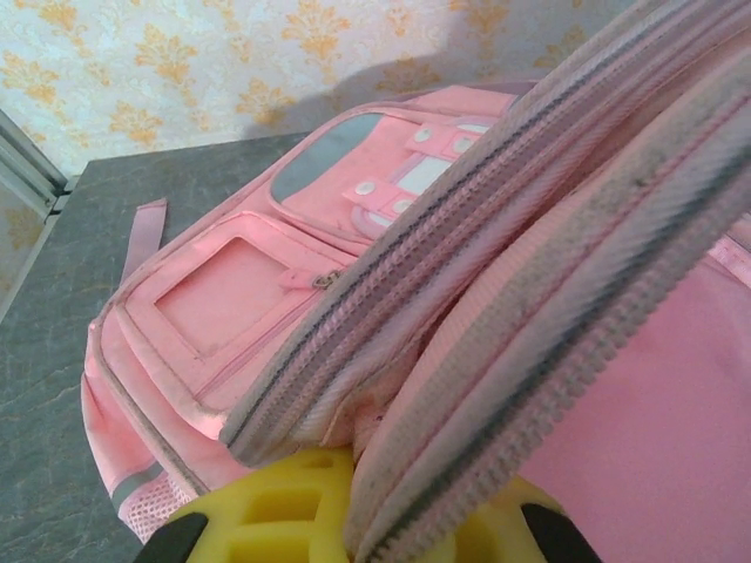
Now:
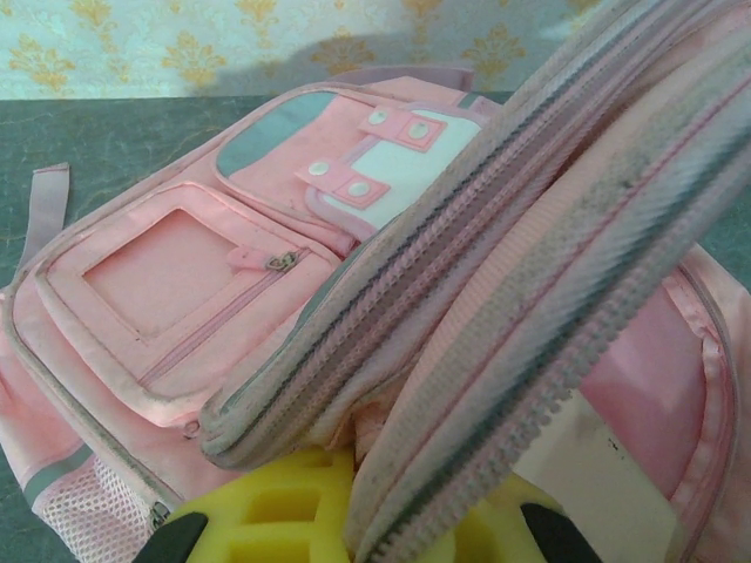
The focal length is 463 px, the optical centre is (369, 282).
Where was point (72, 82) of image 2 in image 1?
[161, 136]
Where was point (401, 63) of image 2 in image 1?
[469, 81]
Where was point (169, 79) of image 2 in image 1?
[244, 123]
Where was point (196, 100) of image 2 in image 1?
[269, 140]
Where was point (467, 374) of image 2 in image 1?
moved
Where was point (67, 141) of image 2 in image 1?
[158, 191]
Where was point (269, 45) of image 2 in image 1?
[334, 80]
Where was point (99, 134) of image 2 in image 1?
[184, 182]
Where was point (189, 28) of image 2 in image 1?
[258, 74]
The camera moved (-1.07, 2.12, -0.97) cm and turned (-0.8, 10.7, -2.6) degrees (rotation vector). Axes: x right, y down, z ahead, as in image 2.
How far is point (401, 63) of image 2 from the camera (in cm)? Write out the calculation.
Match in image 1: (469, 81)
Lens distortion: small
Corrected for the turn = (469, 81) rotated by (0.8, -10.7, 2.6) degrees = (390, 81)
Parallax in y = 81 - 63 = 18 px
Pixels from centre = 81 - 282 = -201 px
Depth = (focal length · move down - pixels from centre · move ahead) / parallax = (463 · 2.12 - (-201) · (-0.97)) / 18 = (981.56 - 194.97) / 18 = 786.59 / 18 = 43.7 cm
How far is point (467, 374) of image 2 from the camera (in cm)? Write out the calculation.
Match in image 1: it moved, so can't triangulate
Depth by eye ≈ 5.7 cm
